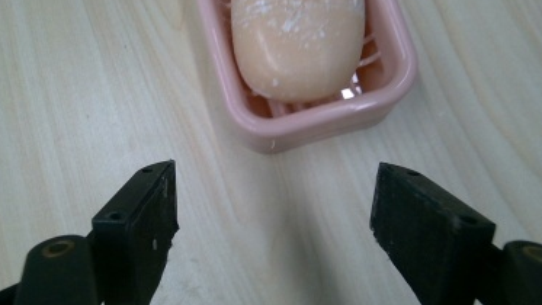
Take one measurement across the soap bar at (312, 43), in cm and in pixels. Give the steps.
Real span ≈ 5.3 cm
Edges: (233, 43), (361, 43)
Span in pixels = 361 − 233 = 128 px
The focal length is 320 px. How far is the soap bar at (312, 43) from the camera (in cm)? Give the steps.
Distance = focal length × real span ÷ span in pixels = 320 × 5.3 ÷ 128 = 13.2 cm
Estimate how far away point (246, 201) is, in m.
0.161
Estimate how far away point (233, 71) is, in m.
0.137
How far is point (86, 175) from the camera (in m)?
0.172
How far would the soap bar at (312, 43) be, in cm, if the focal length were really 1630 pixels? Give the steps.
Distance = focal length × real span ÷ span in pixels = 1630 × 5.3 ÷ 128 = 67.5 cm
